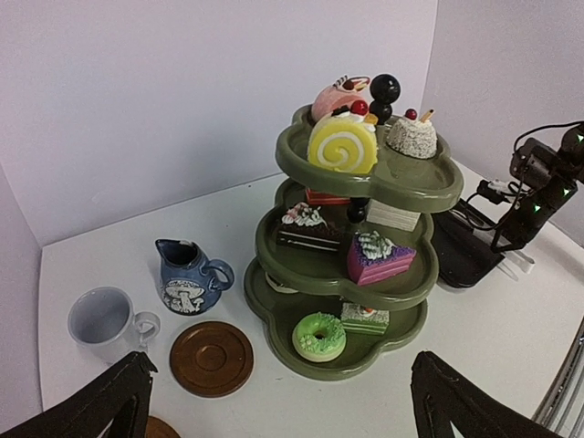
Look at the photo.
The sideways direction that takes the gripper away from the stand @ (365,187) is left.
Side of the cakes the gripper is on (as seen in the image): left
